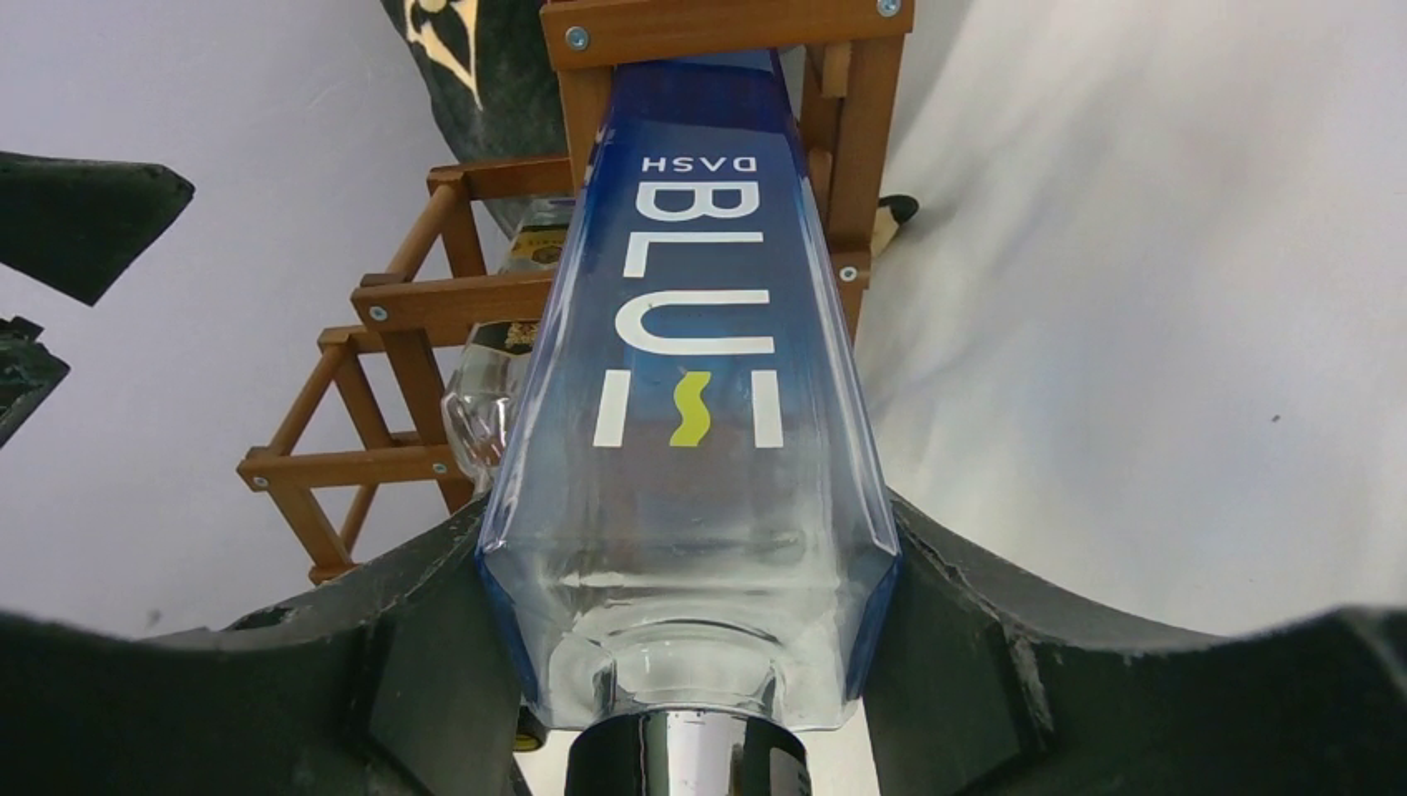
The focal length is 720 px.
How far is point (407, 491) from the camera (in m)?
0.77
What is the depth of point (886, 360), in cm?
39.2
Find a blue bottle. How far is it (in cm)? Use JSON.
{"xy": [691, 546], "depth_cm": 9.5}
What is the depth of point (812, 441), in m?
0.11
